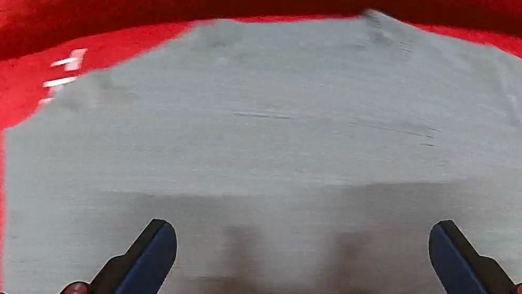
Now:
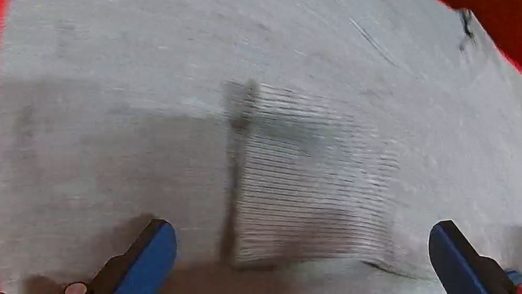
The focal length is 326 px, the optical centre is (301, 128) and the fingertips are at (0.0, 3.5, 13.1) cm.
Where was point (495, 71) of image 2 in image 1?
[430, 58]
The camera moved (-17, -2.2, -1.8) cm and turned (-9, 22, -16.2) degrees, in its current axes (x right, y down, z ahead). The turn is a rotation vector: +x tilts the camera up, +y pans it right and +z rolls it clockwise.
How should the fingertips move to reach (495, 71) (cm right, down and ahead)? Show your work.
In image 1: (430, 58)
Lens distortion: too large to triangulate
Estimated depth ~ 27.4 cm
Right of the camera ~ 19.0 cm
Down from the camera ~ -5.6 cm
From the fingertips = (right, down, depth) - fingertips = (19.0, -5.6, 27.4) - (0.0, 3.5, 13.1) = (19.0, -9.1, 14.3) cm
If I closed now, would that point be between the fingertips? no
